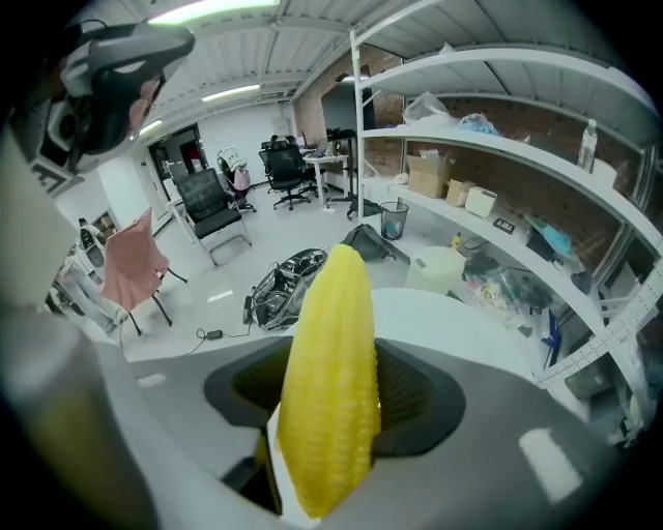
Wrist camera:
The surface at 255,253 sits 159 cm from the camera.
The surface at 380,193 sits 198 cm from the camera.
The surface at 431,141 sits 108 cm from the camera.
